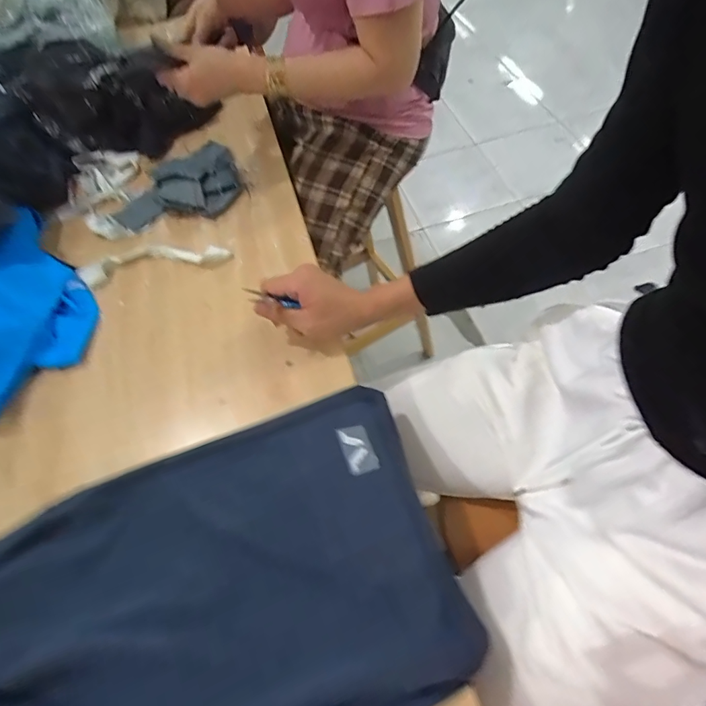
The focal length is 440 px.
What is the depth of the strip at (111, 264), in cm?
63.4
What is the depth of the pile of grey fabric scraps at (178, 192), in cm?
71.4
